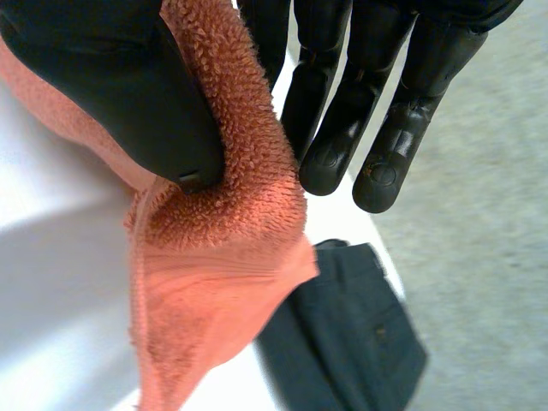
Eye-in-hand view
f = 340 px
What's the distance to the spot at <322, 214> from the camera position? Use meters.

0.553 m

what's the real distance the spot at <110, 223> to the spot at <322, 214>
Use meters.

0.356 m

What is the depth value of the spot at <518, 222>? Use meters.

0.586 m

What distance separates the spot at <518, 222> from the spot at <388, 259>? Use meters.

0.241 m

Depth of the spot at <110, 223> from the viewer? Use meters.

0.268 m

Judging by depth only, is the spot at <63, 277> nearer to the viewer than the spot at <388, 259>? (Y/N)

Y

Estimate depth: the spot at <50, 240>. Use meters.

0.231 m

